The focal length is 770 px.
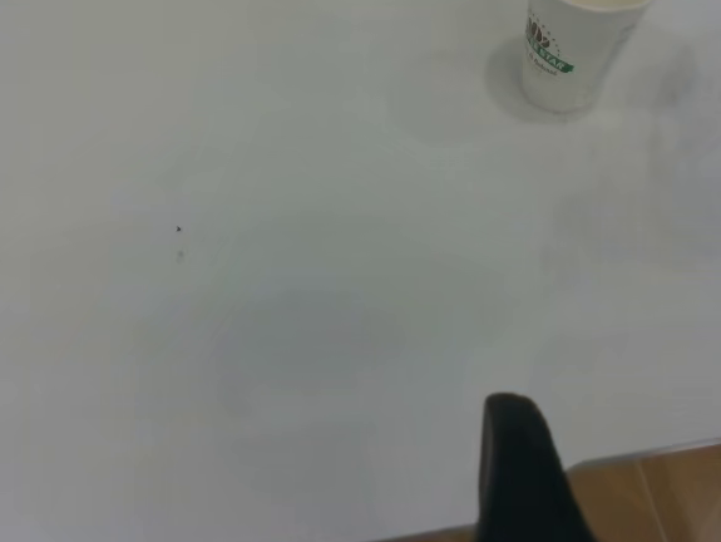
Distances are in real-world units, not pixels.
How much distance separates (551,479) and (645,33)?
1.979 feet

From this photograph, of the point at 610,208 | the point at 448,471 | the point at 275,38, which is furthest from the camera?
the point at 275,38

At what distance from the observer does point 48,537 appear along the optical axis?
45.0 centimetres

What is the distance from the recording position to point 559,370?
49.4 cm

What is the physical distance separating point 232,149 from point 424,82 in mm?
159

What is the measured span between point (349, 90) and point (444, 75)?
0.08 metres

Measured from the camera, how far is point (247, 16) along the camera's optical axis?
0.64 meters

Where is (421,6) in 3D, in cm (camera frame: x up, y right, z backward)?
(21.8, 5.1, -63.9)

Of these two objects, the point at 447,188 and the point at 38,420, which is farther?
the point at 447,188

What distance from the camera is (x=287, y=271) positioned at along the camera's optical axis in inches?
20.79

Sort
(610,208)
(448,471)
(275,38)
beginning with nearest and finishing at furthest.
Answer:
(448,471) → (610,208) → (275,38)

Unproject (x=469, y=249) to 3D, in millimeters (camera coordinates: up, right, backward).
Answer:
(15, 76, -535)

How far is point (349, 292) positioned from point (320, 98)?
6.66 inches

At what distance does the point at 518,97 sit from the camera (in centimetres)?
59.5

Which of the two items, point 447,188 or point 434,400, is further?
point 447,188

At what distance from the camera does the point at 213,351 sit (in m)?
0.50

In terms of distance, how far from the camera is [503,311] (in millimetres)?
513

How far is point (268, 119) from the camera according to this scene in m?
0.59

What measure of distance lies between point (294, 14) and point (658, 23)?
29.6 centimetres

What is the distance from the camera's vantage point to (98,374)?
0.49 metres

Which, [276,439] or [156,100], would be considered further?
[156,100]

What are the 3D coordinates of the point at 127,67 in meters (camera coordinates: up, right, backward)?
(0.161, -0.184, -0.612)

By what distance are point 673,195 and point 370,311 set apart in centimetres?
23.5
